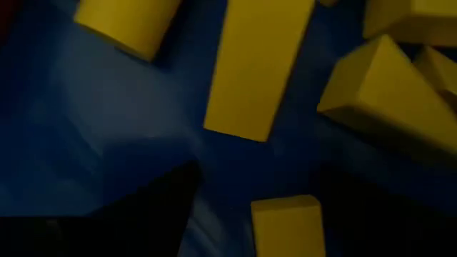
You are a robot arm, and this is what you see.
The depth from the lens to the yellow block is 3.6 inches.
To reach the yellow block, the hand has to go right.
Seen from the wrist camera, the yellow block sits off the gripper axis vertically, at 0.4 inches down.
